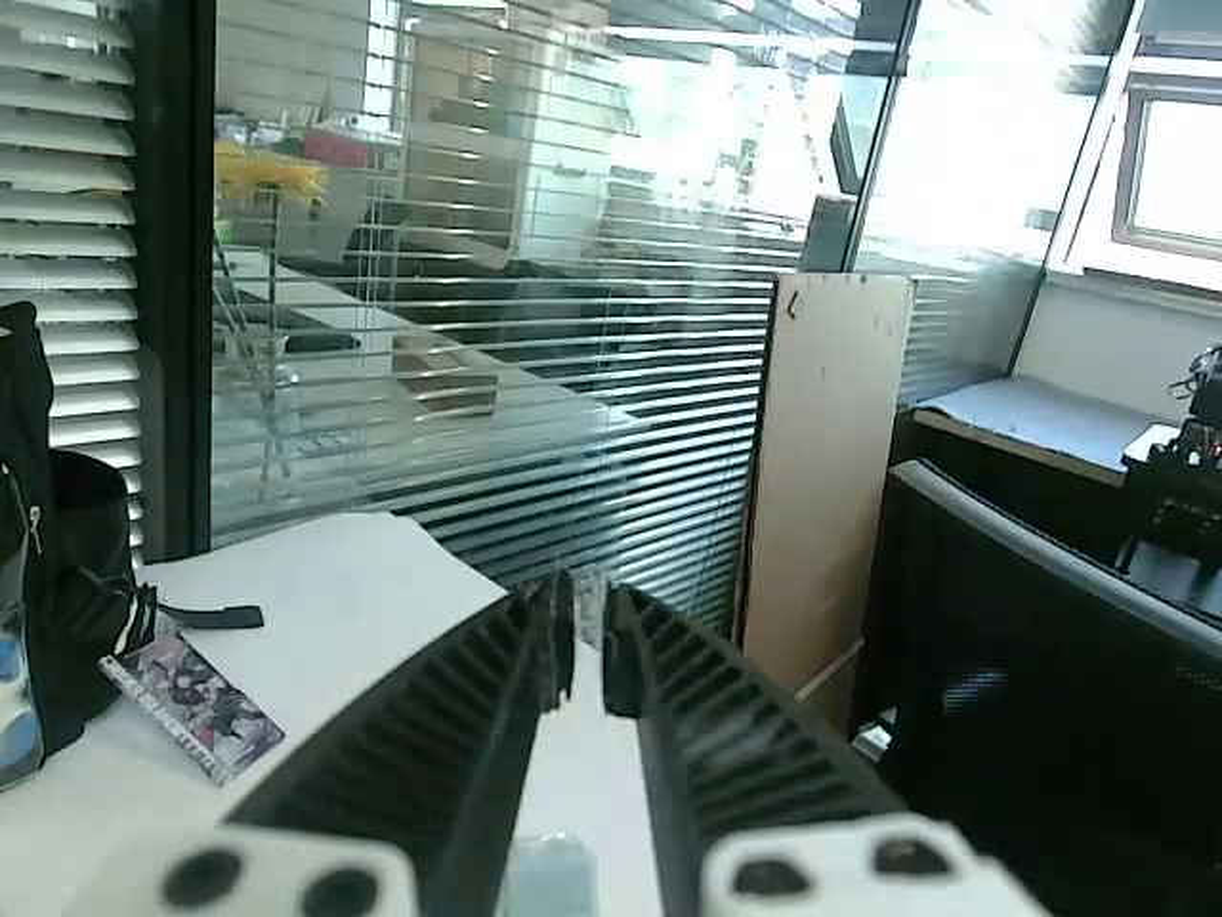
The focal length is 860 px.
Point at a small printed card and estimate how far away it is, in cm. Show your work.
Pixel: (193, 705)
Endpoints: (140, 649), (254, 762)
Span in pixels = sqrt((254 - 140)^2 + (762 - 649)^2) = 161 px
True span: about 9.5 cm
Depth = focal length * true span / span in pixels = 860 * 9.5 / 161 = 50.7 cm
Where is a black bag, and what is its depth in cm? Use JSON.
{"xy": [48, 554], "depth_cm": 43.7}
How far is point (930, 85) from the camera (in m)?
1.16
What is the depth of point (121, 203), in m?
0.58
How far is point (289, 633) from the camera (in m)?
0.61
